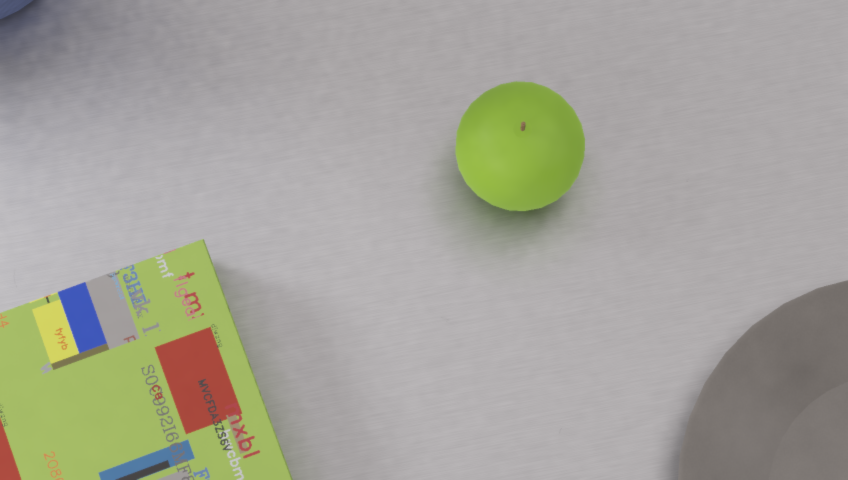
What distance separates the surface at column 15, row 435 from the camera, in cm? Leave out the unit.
134
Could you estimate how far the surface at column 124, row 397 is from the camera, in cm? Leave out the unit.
134
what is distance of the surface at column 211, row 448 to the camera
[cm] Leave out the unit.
134
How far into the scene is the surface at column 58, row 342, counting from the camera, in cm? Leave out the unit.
135
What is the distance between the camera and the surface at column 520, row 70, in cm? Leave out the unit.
144
